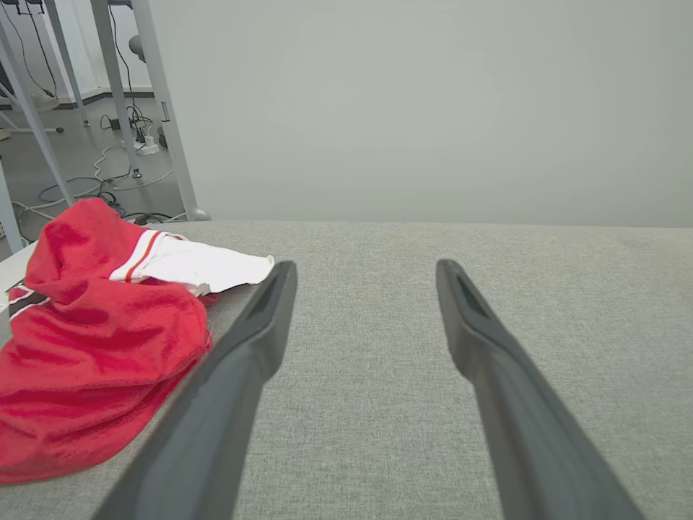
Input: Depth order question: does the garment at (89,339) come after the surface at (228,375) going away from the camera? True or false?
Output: True.
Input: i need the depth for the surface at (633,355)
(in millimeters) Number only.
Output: 272
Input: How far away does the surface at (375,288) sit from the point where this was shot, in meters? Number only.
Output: 0.338
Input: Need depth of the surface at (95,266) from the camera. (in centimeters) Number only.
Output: 24.8
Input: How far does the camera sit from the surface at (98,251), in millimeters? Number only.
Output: 256
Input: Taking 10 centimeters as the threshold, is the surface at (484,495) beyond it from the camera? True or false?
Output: True.
